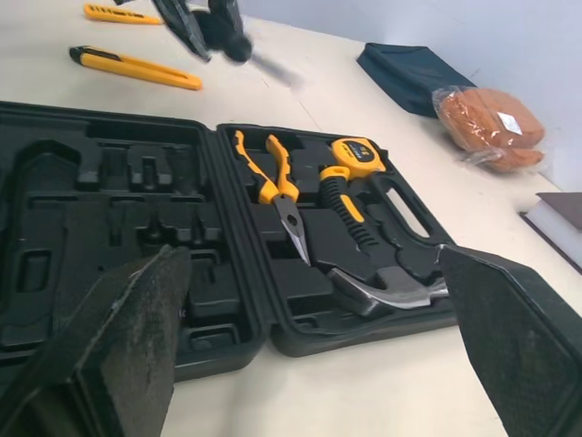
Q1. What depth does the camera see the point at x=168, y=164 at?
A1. roughly 28.6 cm

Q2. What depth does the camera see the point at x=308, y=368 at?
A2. roughly 21.8 cm

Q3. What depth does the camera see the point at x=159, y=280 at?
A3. roughly 7.6 cm

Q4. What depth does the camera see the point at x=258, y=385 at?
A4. roughly 20.2 cm

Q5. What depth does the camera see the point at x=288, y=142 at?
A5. roughly 36.8 cm

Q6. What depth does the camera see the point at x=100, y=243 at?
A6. roughly 21.4 cm

